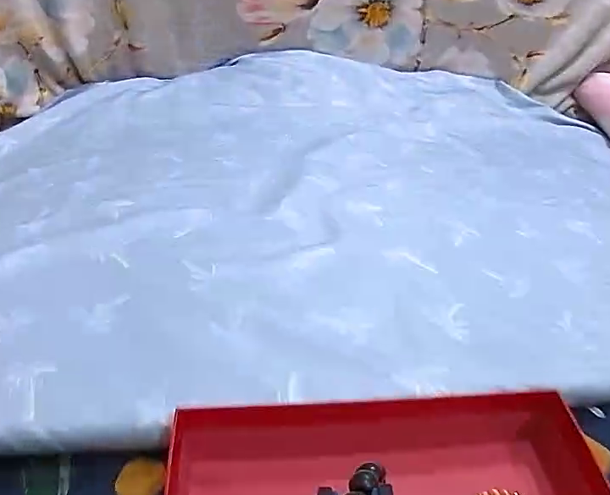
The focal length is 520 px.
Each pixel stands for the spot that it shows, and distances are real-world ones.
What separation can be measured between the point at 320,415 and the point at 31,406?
0.184m

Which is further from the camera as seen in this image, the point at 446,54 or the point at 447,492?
the point at 446,54

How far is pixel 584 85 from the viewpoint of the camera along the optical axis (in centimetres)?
95.1

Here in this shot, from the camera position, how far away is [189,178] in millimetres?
594

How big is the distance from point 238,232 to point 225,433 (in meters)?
0.228

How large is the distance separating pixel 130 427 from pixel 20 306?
162 mm

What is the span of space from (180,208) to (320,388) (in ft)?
0.916

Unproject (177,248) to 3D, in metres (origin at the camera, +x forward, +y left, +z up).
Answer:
(0.451, 0.112, 0.002)

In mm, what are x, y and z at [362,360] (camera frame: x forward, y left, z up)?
(337, -38, -74)

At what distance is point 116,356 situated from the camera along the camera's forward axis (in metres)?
0.331

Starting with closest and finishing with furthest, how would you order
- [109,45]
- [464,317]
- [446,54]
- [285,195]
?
[464,317] → [285,195] → [109,45] → [446,54]

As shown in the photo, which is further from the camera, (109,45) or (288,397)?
(109,45)

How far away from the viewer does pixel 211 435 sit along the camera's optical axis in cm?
28.5

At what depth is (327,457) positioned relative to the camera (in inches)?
11.80

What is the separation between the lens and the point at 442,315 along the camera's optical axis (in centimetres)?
38.5

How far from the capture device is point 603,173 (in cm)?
76.8

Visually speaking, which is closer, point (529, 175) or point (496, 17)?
point (529, 175)

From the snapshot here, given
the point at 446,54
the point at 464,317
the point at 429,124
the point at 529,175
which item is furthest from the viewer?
the point at 446,54

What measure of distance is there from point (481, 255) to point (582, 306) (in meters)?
0.107

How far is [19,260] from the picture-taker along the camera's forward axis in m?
0.428

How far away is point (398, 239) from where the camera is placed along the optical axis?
0.484m

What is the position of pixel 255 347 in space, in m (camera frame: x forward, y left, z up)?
(0.345, 0.034, -0.066)

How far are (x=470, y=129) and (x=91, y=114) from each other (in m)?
0.628
